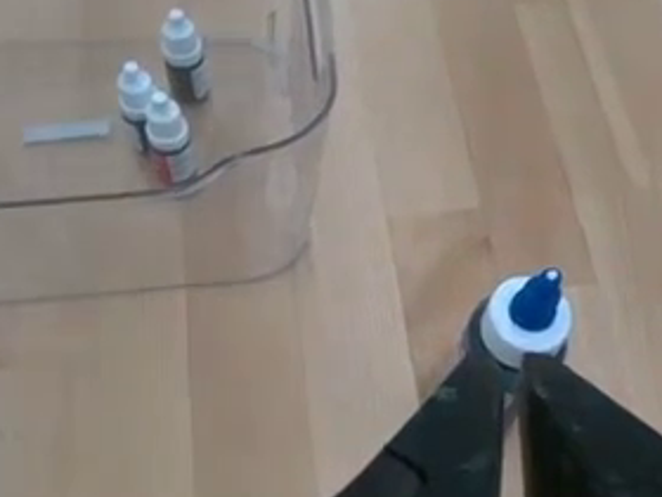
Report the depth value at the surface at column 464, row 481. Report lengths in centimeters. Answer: 6.7 cm
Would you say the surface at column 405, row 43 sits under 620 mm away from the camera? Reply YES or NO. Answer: YES
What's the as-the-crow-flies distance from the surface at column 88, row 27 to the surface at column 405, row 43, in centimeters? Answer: 16.3 cm
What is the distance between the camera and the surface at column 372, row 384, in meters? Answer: 0.314 m
